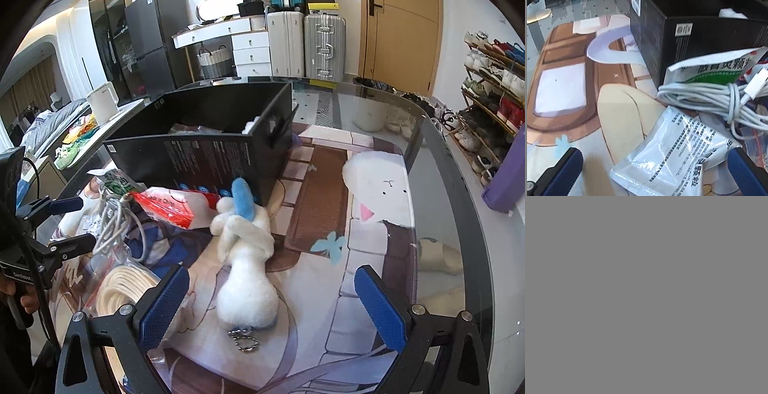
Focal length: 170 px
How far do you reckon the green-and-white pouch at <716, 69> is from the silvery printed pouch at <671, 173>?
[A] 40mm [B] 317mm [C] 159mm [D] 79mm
[D] 79mm
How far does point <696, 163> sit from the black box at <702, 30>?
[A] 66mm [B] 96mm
[B] 96mm
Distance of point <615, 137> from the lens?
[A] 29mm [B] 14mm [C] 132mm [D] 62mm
[C] 132mm
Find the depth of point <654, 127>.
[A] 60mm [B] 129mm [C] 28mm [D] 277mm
[B] 129mm
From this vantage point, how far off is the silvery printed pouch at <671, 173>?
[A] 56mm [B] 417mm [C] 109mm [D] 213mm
[C] 109mm
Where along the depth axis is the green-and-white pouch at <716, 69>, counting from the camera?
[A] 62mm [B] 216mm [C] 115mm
[C] 115mm
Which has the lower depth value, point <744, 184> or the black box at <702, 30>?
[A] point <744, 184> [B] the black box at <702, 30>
[A] point <744, 184>
